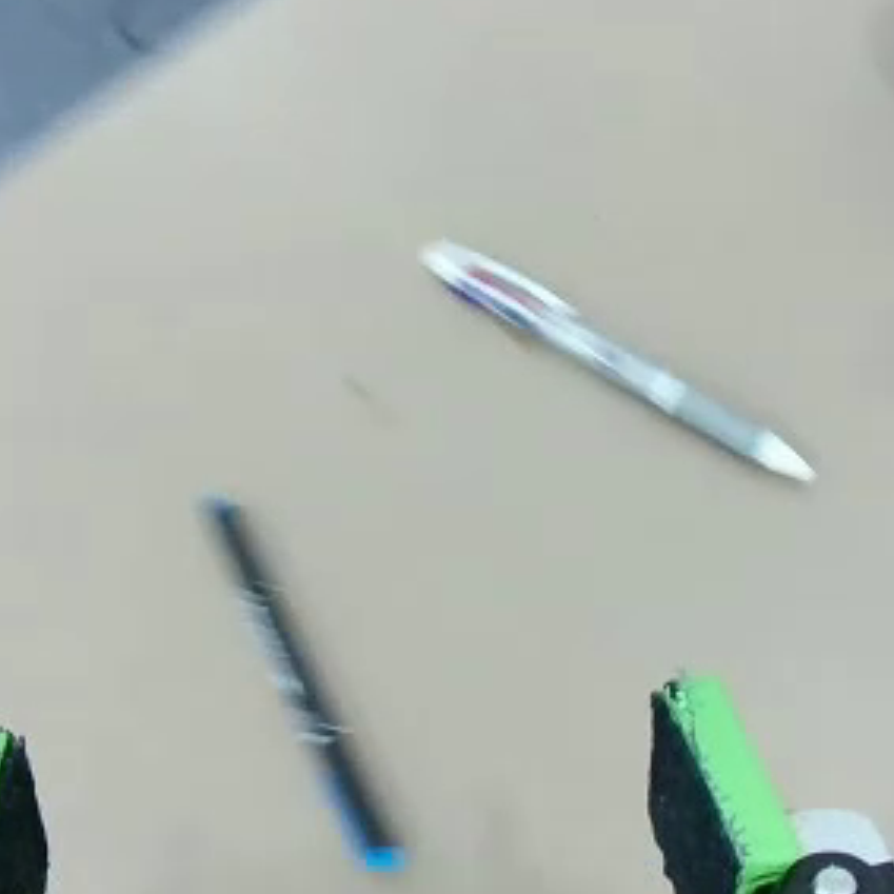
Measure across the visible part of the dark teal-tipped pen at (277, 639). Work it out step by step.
True size ≈ 13.5 cm
Opposite edges: (212, 501), (387, 869)
Apparent size = √((387 - 212)² + (869 - 501)²) = 407 px
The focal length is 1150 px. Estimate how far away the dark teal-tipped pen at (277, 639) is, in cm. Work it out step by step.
Distance from the camera = focal length · true size / apparent size = 1150 · 13.5 / 407 = 38.1 cm
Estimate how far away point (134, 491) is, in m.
0.403
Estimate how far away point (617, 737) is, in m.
0.337
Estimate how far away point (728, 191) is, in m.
0.379
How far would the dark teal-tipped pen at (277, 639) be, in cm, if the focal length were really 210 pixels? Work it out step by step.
Distance from the camera = focal length · true size / apparent size = 210 · 13.5 / 407 = 7.0 cm
